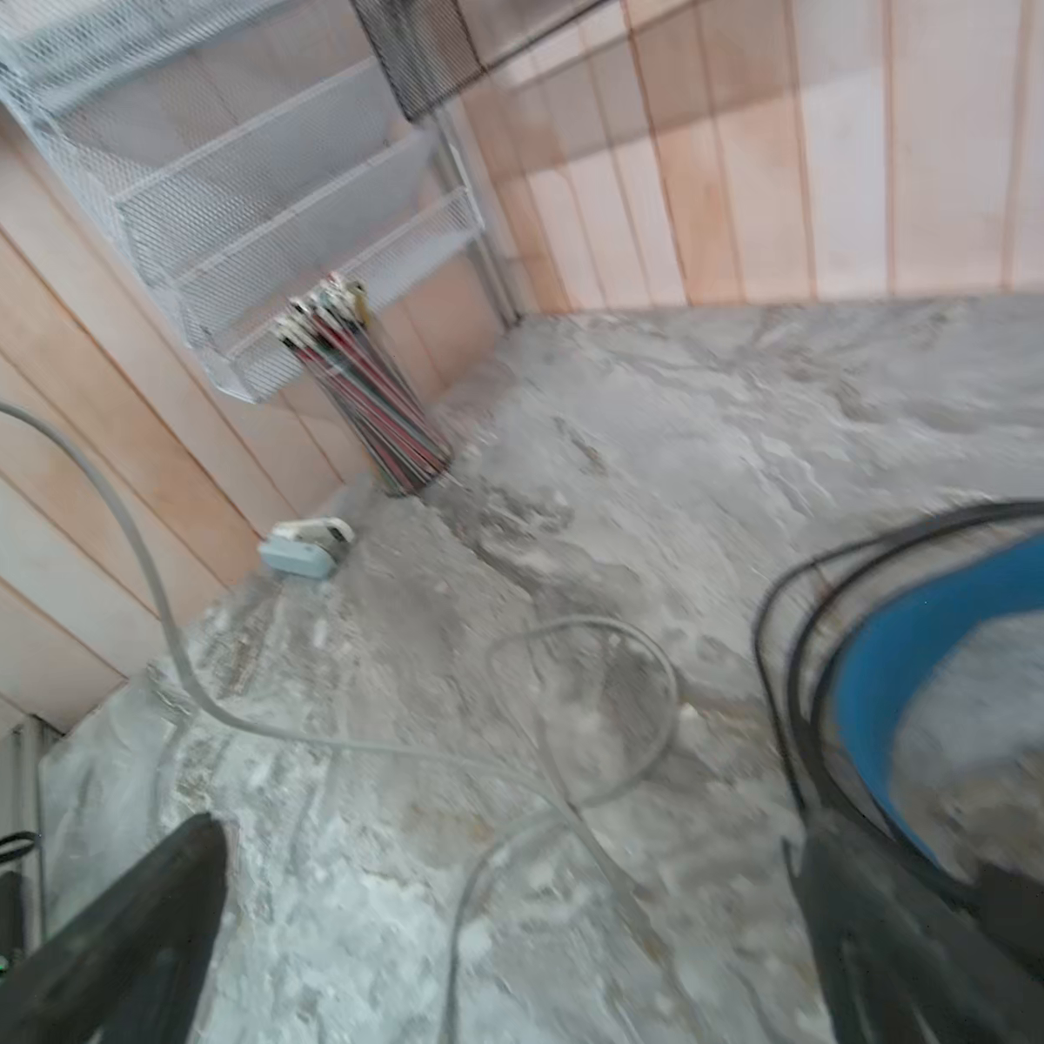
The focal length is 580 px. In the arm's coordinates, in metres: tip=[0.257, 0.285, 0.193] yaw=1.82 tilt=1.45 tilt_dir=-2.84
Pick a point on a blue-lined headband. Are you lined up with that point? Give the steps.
Blue-lined headband: at (981, 614)
Spot straight below the gripper: below the image
Error right in the image ≈ 0.150 m
Error up in the image ≈ 0.129 m
Image right, in the arm's axes = (cos(yaw), sin(yaw)) = (cos(1.82), sin(1.82)) = (-0.247, 0.969)
Image up, in the arm's axes = (-sin(yaw), cos(yaw)) = (-0.969, -0.247)
Move = error right × image right + error up × image up = 0.150 × (-0.247, 0.969) + 0.129 × (-0.969, -0.247) = (-0.162, 0.113) m
Target = tip + move = (0.257, 0.285) + (-0.162, 0.113) = (0.095, 0.398) m
Distance to move = √((-0.162)² + 0.113²) = 0.198 m
Lined up (within 0.02 m)? 0.198 ≥ 0.02, so no
